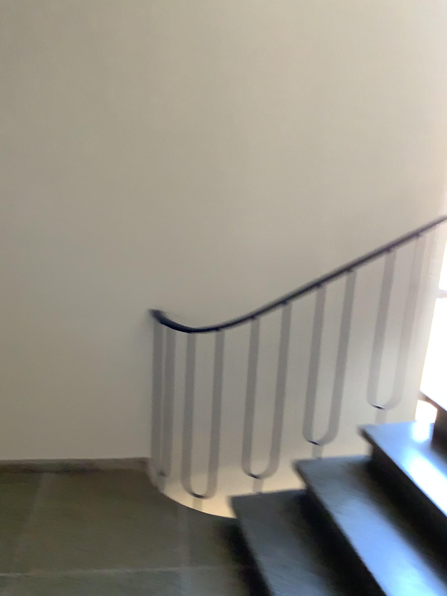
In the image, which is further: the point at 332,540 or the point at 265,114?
the point at 265,114

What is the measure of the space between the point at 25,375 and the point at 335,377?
1.58m

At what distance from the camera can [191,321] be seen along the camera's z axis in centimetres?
254

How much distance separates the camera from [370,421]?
111 inches

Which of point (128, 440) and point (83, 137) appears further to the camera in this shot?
point (128, 440)

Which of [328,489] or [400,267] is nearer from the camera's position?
[328,489]

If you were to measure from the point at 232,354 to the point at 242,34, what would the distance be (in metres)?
1.53

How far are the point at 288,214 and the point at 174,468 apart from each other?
1.51 meters

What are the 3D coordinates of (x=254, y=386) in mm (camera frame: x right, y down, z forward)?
(169, 514, 2680)

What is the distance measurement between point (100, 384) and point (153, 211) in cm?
93

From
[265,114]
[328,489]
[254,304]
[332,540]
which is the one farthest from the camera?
[254,304]

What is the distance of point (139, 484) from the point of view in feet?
8.33

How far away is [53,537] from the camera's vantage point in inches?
84.4

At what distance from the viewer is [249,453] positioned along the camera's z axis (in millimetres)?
2783

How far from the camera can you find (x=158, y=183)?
7.70 ft

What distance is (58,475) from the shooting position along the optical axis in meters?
2.57

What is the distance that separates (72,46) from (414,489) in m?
2.35

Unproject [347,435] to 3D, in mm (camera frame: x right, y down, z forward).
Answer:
(705, 817, 2812)

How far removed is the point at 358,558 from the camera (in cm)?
182

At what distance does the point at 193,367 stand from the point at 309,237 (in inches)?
35.7

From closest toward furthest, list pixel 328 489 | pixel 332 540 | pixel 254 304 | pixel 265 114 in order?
pixel 332 540, pixel 328 489, pixel 265 114, pixel 254 304

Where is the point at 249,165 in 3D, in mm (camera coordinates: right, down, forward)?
(127, -606, 2379)

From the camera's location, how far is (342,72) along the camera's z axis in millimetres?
2318
